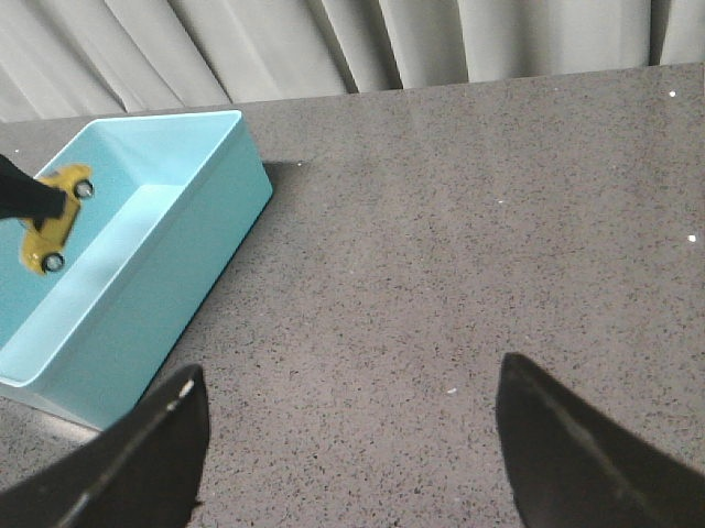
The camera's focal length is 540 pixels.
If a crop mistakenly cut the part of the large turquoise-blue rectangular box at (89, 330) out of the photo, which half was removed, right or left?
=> left
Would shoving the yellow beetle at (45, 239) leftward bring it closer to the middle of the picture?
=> no
